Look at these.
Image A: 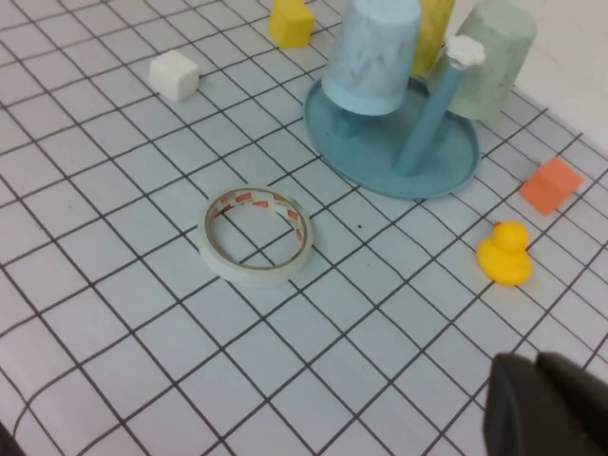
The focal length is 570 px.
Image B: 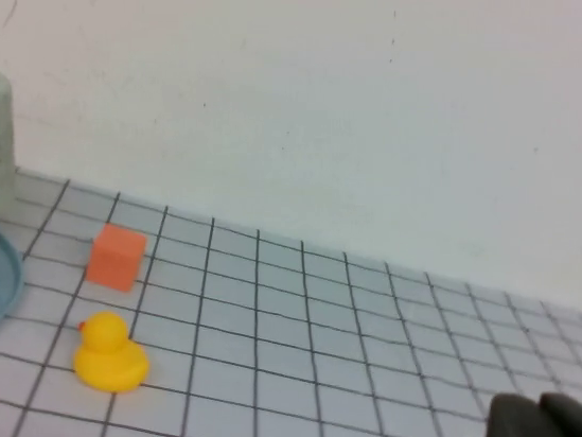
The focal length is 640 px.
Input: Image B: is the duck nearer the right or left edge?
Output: left
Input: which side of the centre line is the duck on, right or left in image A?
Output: right
